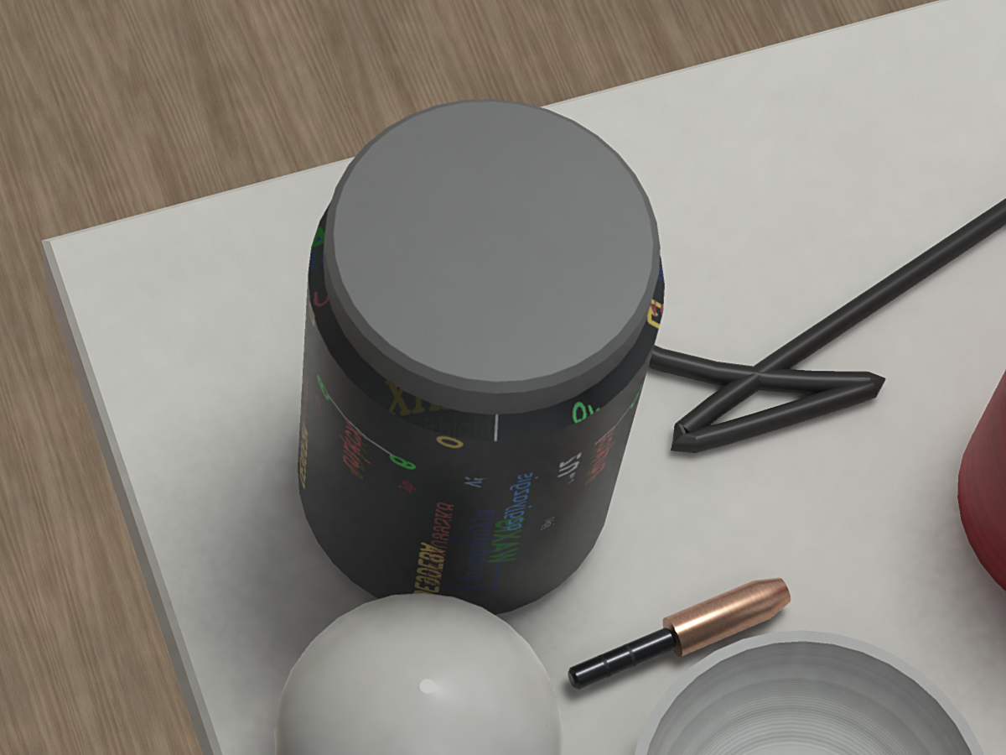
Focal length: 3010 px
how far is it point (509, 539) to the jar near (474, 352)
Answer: 0.082 m
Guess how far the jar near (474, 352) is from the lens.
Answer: 0.686 m
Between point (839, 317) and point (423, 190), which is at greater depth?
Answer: Point (839, 317)
